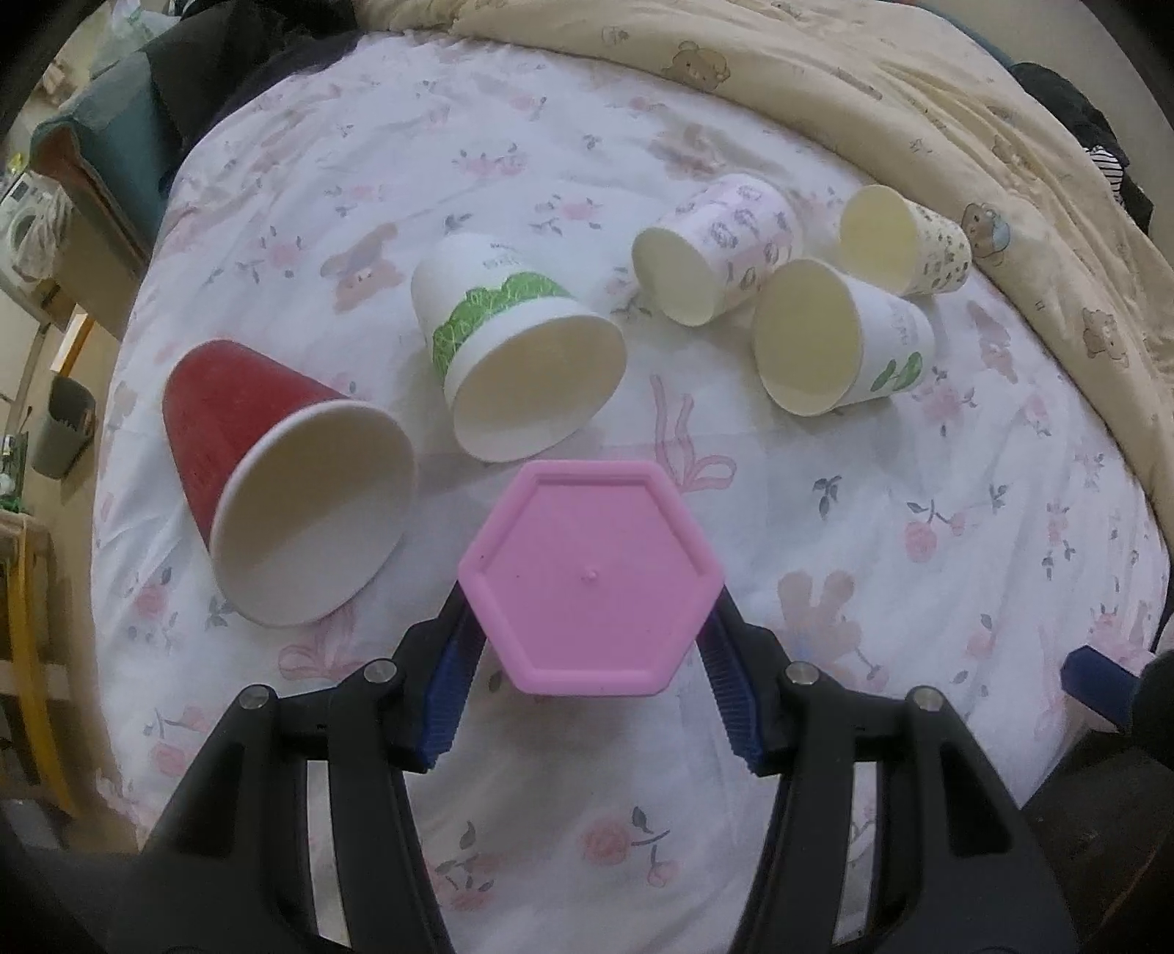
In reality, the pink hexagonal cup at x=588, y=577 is 51 millimetres wide.
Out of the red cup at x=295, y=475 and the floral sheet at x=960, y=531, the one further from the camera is the floral sheet.
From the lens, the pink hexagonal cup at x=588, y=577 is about 83 millimetres away.
